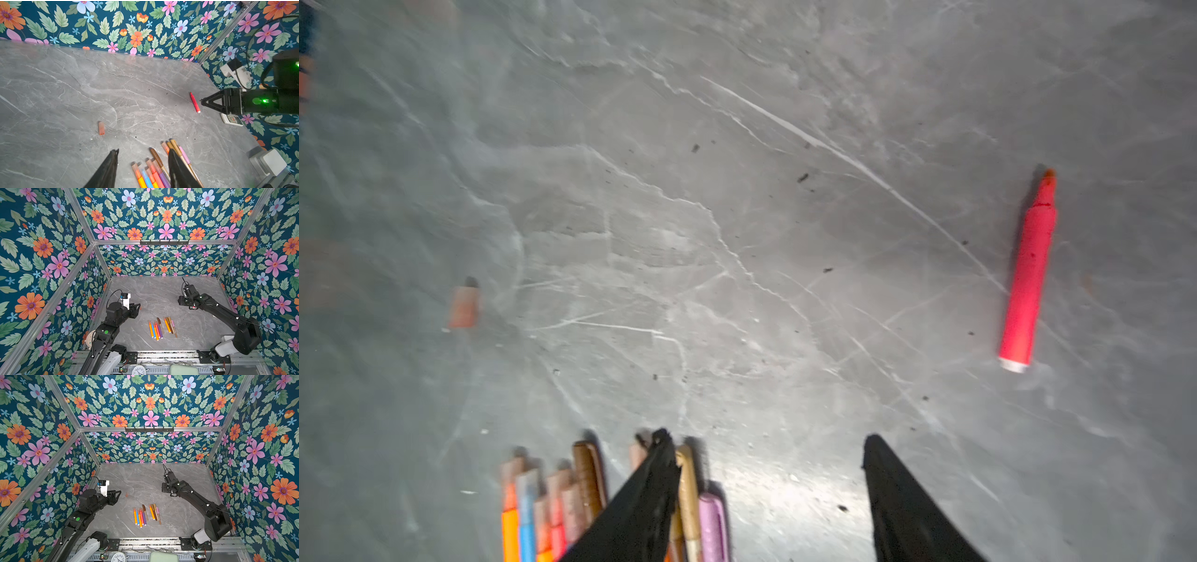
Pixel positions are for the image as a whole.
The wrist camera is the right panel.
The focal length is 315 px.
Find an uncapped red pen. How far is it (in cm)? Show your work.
Location: (1028, 273)
Edge pixels: (1012, 371), (1048, 168)
Apparent size = √((1048 − 1012)² + (371 − 168)²) = 206 px
True size ≈ 12.6 cm
Distance from the camera = focal length × true size ÷ apparent size = 315 × 12.6 ÷ 206 = 19.3 cm
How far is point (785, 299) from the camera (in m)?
0.239
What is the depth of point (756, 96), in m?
0.261
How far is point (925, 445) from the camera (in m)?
0.209
